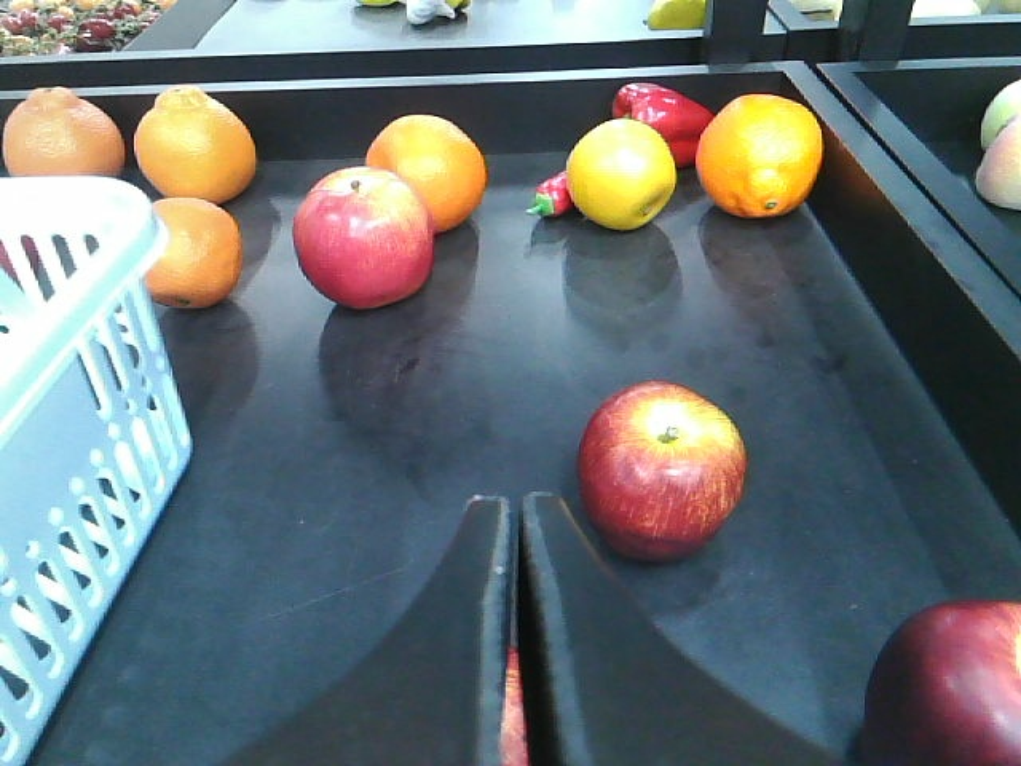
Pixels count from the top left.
1. Report the vector from the camera to the red apple as three numbers in cm, with axes x forward, y right, z up.
[33.8, 6.7, -4.6]
2. The camera defines the axes x forward, y right, z up. What's the position of the red pepper relative to it in cm?
[69.6, 13.7, 21.6]
3. How is the lemon positioned relative to the camera? Give its x, y, z in cm, where the axes are x forward, y right, z up.
[59.4, 8.6, 13.8]
